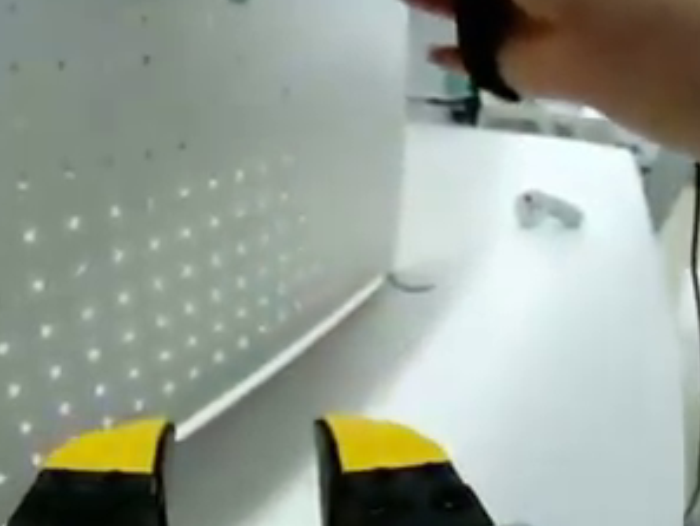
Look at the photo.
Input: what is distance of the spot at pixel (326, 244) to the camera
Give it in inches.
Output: About 17.9 inches.
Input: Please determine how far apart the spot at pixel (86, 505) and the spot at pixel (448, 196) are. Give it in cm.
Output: About 95.8 centimeters.
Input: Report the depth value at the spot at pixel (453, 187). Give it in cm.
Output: About 103.7 centimeters.
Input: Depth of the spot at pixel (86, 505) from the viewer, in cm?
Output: About 6.5 centimeters.
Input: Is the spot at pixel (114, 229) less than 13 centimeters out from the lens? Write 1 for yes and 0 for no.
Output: 0
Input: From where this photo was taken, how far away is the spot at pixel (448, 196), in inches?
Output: About 38.5 inches.
